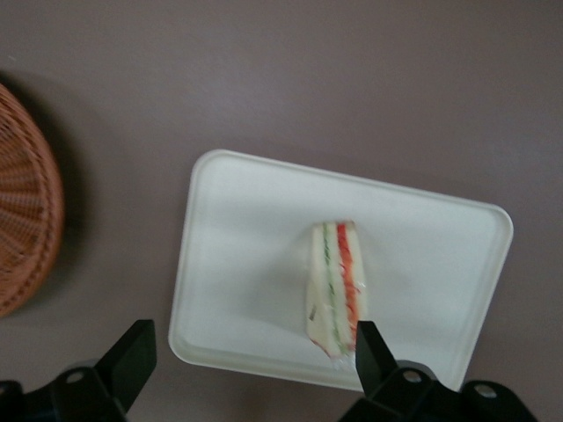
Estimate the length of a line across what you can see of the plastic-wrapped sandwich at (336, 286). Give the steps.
Physical size ≈ 14.8 cm
Edges: (336, 221), (336, 358)
Size in pixels = 358 - 221 = 137 px
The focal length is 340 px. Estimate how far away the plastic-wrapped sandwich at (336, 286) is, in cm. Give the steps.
Depth = focal length × physical size / size in pixels = 340 × 14.8 / 137 = 36.7 cm
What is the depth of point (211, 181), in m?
0.388
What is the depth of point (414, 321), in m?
0.429
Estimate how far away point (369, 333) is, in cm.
13.1
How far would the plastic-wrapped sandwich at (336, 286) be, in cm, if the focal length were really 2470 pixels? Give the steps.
Depth = focal length × physical size / size in pixels = 2470 × 14.8 / 137 = 266.8 cm
